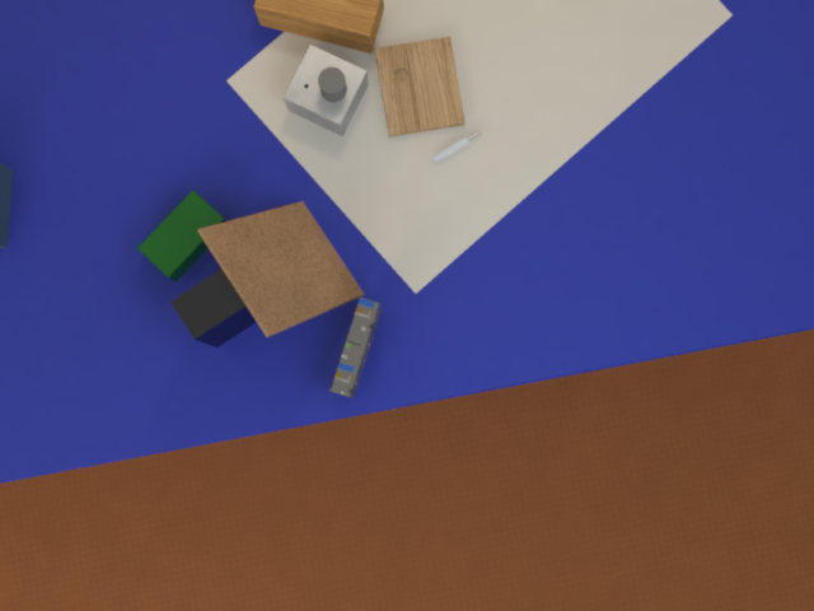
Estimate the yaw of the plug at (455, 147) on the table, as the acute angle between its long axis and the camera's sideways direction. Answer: 31°.
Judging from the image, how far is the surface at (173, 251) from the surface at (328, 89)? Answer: 22.6 cm.
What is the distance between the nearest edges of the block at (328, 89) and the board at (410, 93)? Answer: 1.2 cm.
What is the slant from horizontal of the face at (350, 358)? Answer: 0°.
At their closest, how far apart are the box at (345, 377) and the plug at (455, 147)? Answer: 16.6 cm.
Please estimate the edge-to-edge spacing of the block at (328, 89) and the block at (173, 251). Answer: 13.1 cm.
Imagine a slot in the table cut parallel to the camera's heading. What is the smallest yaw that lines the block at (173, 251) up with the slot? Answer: 42°.
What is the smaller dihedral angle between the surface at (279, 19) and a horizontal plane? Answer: 89°.
